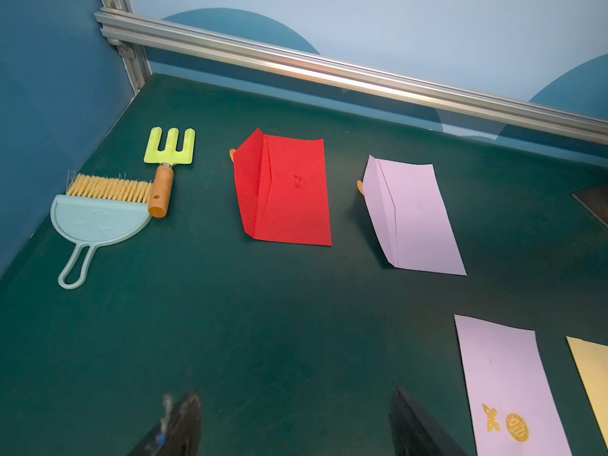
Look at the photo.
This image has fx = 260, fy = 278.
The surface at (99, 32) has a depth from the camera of 17.0 inches.
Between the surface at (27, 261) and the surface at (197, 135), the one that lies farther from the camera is the surface at (197, 135).
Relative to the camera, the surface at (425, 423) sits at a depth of 2.8 inches.
